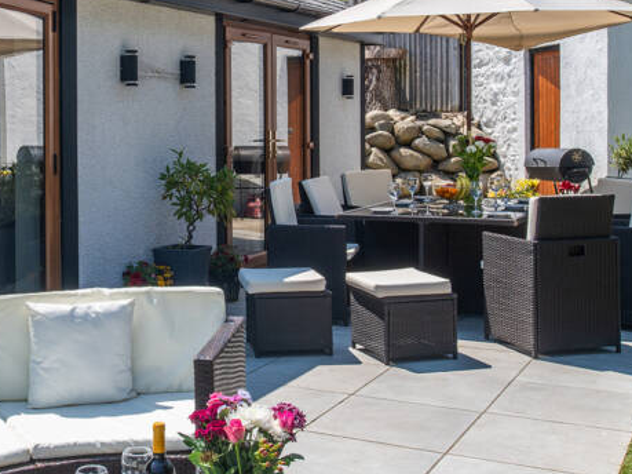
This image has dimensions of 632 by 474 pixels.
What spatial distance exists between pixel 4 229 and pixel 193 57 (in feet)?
8.96

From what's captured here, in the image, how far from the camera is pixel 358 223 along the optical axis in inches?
353

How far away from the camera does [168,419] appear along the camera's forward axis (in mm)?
3828

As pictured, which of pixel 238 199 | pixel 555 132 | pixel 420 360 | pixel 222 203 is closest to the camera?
pixel 420 360

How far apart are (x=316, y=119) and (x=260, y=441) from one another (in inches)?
345

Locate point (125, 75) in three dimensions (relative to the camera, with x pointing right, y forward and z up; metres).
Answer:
(-1.46, 7.77, 1.25)

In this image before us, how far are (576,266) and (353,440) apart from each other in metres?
2.50

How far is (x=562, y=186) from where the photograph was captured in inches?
408

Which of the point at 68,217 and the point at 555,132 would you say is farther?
the point at 555,132

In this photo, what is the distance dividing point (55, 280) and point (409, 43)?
34.7 feet

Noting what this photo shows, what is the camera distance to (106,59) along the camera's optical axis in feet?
25.1

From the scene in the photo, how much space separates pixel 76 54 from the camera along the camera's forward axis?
723cm

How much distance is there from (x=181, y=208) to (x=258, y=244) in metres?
2.23

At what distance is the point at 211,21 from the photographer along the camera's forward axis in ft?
29.9

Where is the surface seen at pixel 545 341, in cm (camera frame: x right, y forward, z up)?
(144, 675, -66)

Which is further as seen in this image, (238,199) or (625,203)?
(238,199)

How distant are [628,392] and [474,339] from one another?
1.58 metres

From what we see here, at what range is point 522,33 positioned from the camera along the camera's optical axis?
9485 millimetres

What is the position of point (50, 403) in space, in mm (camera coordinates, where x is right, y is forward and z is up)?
(-1043, 3913, -655)

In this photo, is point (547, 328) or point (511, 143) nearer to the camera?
point (547, 328)

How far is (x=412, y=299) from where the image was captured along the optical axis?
6.50 metres

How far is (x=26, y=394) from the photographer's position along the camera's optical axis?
4036mm

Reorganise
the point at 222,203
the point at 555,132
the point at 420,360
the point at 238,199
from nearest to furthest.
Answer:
the point at 420,360
the point at 222,203
the point at 238,199
the point at 555,132
